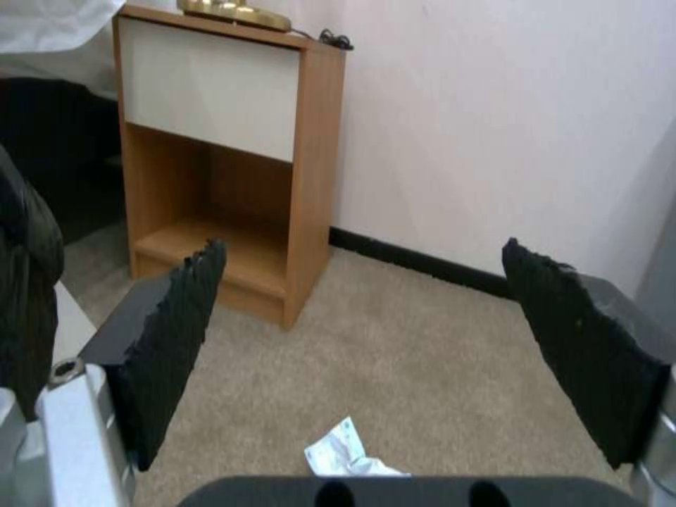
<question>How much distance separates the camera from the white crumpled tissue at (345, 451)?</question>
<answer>About 50 cm from the camera.</answer>
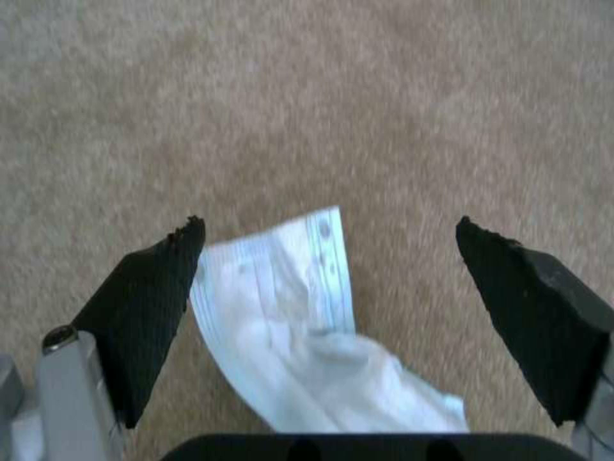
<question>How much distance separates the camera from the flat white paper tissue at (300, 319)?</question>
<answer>About 16 cm from the camera.</answer>
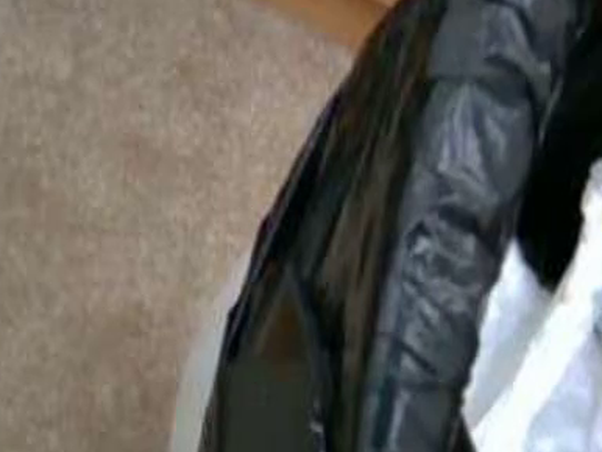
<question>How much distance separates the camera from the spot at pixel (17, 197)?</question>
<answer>About 56 cm from the camera.</answer>
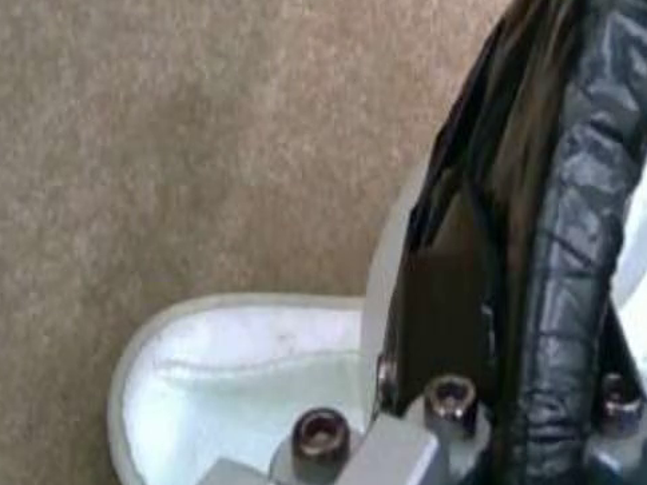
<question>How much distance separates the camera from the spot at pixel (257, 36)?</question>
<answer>About 47 cm from the camera.</answer>
